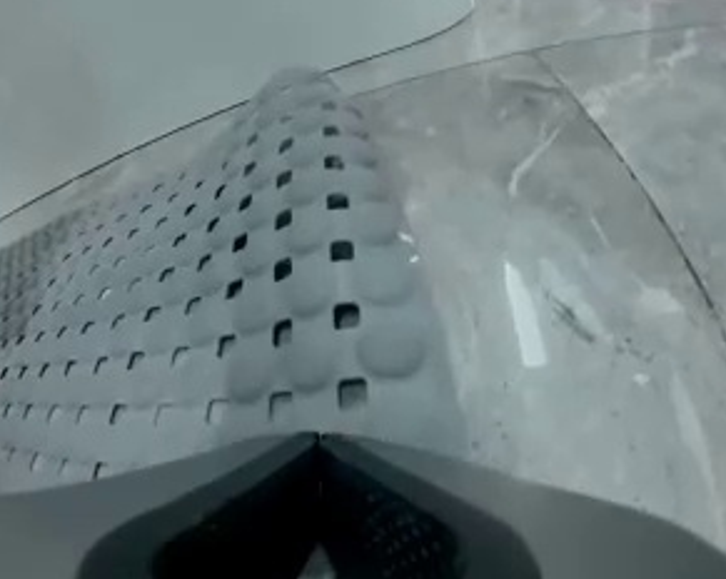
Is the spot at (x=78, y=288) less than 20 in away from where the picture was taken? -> Yes.
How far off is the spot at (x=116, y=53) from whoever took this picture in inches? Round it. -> Around 11 in.
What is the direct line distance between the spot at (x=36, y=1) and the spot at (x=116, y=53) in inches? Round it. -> Around 4 in.
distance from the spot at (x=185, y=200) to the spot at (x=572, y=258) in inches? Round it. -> Around 9 in.
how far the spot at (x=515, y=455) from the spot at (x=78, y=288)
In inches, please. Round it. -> Around 10 in.
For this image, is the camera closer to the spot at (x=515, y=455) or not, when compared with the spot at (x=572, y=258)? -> Yes.
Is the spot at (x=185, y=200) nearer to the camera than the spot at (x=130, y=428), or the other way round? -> The spot at (x=130, y=428).
